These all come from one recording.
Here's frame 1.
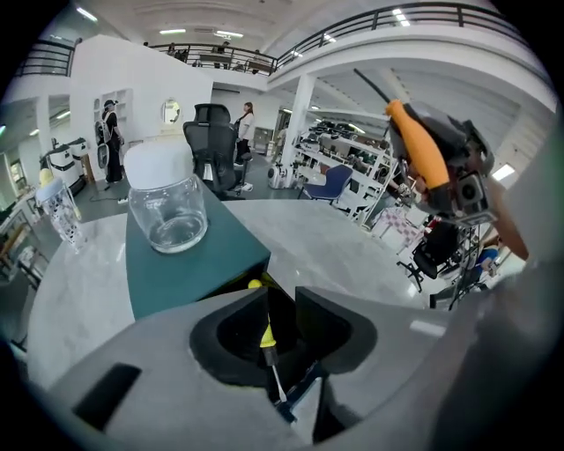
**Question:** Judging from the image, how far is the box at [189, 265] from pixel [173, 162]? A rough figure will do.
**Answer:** 142 inches

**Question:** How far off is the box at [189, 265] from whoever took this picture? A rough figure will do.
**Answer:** 5 inches

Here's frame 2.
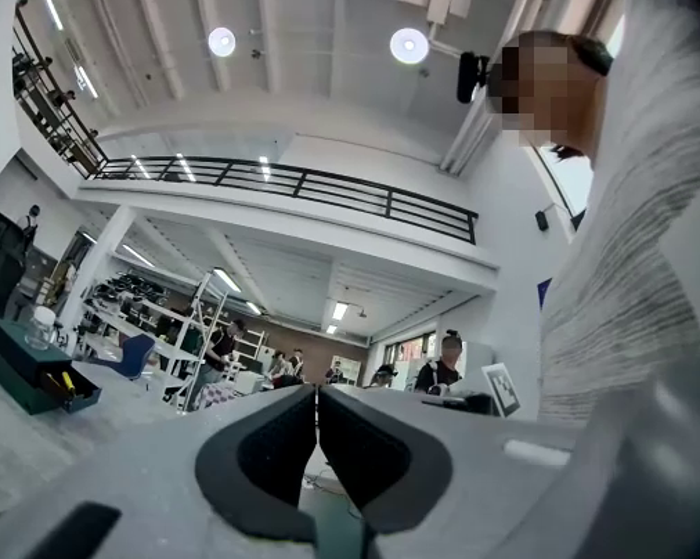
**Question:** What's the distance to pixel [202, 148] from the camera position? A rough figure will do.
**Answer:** 180 inches

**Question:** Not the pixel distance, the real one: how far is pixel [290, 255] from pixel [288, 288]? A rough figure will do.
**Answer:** 59 inches

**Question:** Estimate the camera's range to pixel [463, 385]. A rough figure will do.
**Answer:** 9 inches

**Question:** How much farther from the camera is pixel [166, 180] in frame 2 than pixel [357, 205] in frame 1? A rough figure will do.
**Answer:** 28 inches

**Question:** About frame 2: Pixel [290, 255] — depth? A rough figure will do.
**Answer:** 134 inches

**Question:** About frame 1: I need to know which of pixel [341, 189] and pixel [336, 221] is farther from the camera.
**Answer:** pixel [341, 189]

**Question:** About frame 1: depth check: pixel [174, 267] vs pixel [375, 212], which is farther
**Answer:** pixel [375, 212]

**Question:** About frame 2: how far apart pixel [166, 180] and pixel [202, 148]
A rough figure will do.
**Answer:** 116 inches

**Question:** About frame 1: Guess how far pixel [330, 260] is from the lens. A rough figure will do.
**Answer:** 15 inches

